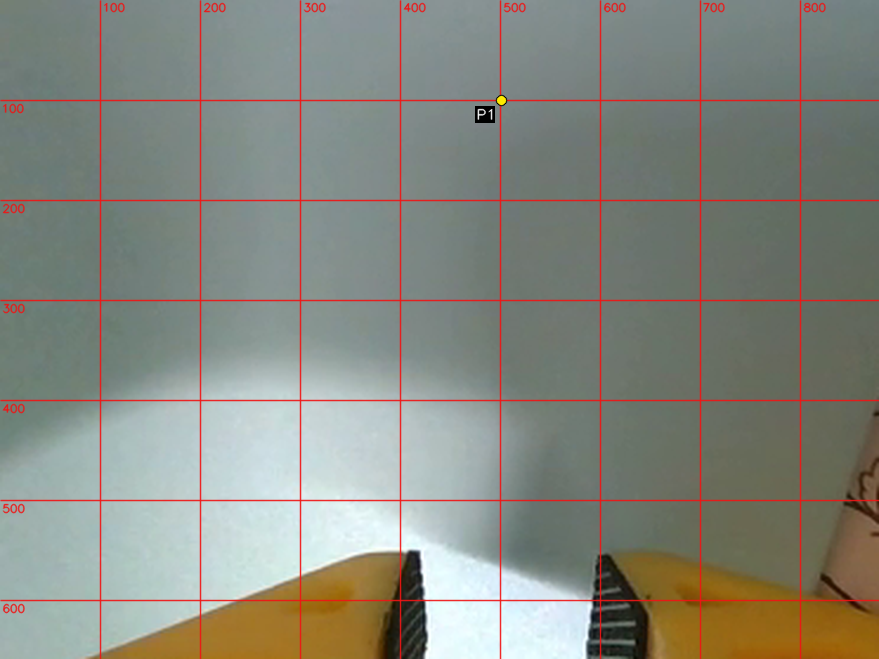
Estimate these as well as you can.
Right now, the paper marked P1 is 2 inches from the gripper tips.
